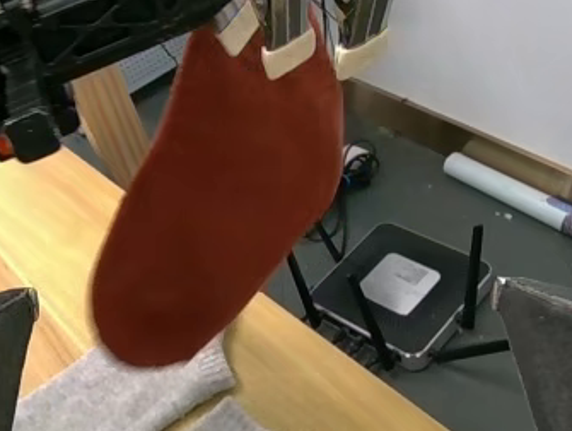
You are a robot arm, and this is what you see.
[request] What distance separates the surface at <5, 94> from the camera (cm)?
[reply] 19 centimetres
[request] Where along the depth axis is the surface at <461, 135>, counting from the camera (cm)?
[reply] 130 centimetres
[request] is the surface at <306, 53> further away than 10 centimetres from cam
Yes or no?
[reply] yes
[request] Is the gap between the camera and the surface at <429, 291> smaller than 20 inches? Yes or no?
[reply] no
